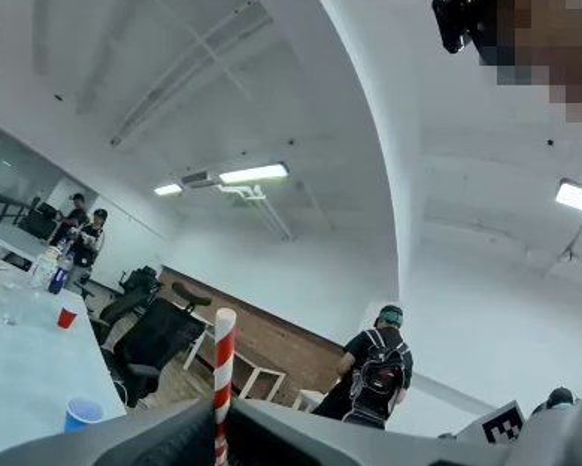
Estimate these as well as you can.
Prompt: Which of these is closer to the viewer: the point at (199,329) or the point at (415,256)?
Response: point at (199,329)

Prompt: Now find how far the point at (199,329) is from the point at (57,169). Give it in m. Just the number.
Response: 5.7

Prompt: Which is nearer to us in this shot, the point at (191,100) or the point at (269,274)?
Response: point at (191,100)

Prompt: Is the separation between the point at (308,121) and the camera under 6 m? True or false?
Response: True

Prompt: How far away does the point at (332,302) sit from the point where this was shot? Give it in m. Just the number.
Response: 3.4

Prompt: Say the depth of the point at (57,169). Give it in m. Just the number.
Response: 3.6

